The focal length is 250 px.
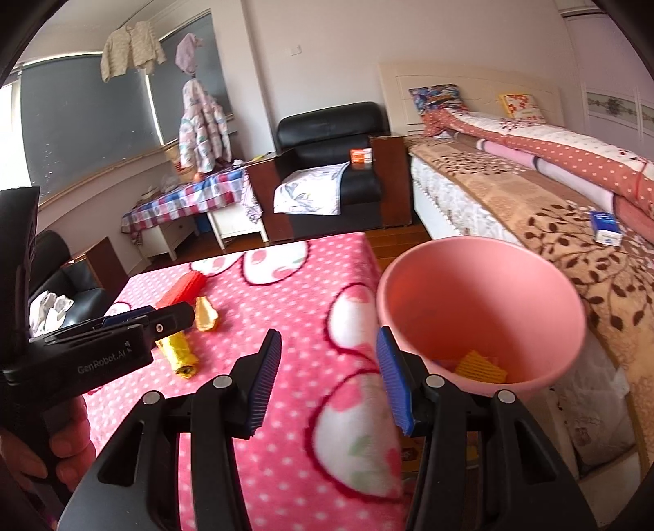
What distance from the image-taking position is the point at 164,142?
1955 millimetres

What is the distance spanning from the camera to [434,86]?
1.349 metres

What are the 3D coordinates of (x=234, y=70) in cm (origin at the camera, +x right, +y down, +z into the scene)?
(-76.6, -161.2, 145.8)

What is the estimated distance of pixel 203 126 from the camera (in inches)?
57.22

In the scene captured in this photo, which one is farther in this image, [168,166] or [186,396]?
[168,166]

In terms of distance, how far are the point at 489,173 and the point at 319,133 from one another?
1.385 metres

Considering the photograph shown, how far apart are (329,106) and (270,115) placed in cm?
49.0

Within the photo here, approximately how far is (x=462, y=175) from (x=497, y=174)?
0.358 feet

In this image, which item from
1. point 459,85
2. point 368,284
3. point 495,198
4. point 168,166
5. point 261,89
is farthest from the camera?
point 168,166

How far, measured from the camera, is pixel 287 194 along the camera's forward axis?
4.498ft

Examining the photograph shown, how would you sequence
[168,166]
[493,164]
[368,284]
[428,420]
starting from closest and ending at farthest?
[428,420] < [368,284] < [493,164] < [168,166]

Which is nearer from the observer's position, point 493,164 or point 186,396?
point 186,396

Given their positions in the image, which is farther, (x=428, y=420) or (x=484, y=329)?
(x=484, y=329)

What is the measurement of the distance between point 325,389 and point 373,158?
50.50 inches

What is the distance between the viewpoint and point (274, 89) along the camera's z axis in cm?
163.7

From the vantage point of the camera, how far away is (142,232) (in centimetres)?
167.7

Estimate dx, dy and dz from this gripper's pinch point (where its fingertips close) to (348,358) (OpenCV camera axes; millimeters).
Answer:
(17, 43, 84)

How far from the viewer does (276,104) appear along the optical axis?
1.710m

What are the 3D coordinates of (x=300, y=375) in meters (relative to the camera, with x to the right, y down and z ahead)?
(-0.026, 0.097, 0.217)

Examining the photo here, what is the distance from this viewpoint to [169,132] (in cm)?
190.1

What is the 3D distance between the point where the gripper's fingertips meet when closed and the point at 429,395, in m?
0.067

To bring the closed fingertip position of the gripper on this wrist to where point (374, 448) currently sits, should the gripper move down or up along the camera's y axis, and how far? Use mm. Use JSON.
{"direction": "down", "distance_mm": 88}

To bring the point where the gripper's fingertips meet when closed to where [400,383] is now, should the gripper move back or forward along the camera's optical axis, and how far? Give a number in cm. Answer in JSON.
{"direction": "back", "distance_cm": 5.0}

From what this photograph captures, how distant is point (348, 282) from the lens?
306mm

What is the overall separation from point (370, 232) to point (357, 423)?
1.380m

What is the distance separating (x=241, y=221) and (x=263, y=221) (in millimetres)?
196

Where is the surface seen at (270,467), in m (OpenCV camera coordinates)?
(-0.044, 0.149, 0.142)
